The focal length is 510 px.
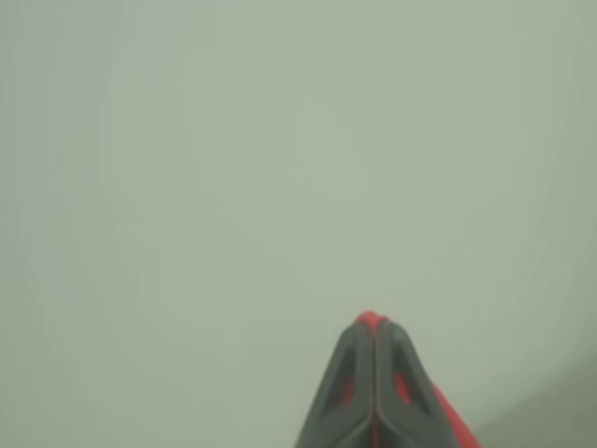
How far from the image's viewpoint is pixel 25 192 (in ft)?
1.72

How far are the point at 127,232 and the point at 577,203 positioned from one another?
2.437ft

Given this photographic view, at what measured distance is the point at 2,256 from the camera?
51.7cm

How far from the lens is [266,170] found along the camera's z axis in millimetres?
620

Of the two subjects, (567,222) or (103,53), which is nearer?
(103,53)

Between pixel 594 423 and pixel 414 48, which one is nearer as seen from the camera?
pixel 594 423

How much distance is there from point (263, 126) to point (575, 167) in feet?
1.88

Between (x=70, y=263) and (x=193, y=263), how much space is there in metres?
0.12

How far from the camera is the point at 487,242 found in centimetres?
77.8

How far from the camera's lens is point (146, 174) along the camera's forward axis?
1.860 feet

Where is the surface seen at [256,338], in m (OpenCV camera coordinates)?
(-0.049, 0.140, 0.627)

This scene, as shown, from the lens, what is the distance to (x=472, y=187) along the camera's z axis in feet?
2.48

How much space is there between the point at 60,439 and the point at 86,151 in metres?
0.29

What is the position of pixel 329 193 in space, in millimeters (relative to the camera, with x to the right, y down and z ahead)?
(42, -38, 657)

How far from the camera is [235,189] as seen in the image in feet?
1.99

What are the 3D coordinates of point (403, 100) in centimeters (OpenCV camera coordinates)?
(14.2, -16.4, 69.2)

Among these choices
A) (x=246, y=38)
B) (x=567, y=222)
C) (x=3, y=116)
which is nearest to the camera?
(x=3, y=116)

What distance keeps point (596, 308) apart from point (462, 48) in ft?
1.92

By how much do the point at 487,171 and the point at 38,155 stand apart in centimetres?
57.9

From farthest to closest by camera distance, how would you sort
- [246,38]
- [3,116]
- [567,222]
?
[567,222]
[246,38]
[3,116]

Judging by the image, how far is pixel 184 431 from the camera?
59.4 centimetres

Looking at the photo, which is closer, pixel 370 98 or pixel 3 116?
pixel 3 116

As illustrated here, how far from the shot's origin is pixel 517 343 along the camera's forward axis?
32.74 inches
